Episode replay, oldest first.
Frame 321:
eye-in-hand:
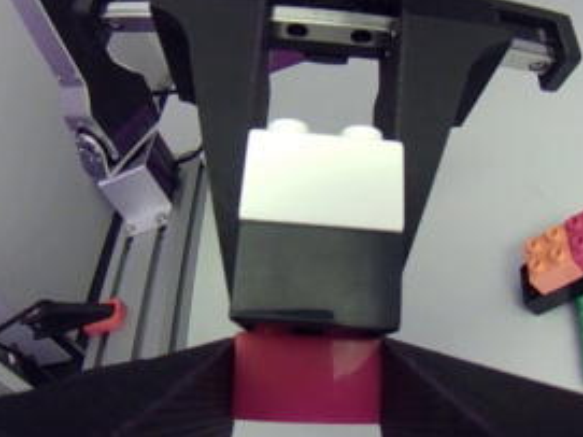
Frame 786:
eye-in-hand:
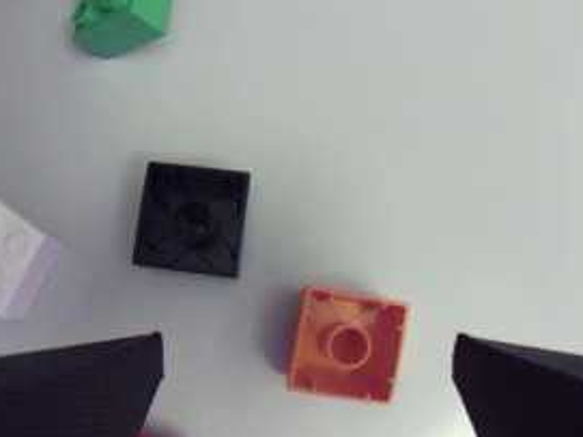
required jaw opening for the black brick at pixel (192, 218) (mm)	32
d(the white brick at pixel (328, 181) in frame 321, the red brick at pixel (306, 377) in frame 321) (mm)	41
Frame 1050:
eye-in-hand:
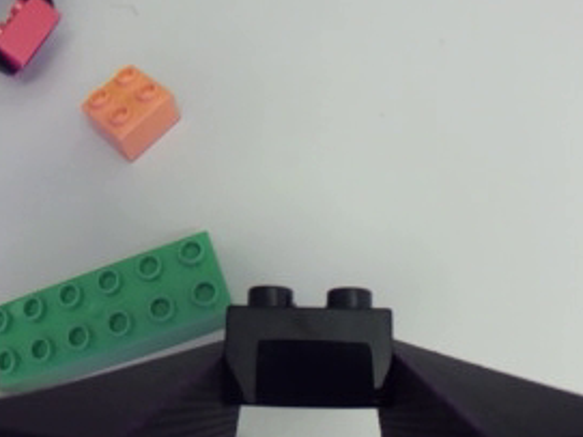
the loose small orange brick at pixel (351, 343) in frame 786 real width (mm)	32
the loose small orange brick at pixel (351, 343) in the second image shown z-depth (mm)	145
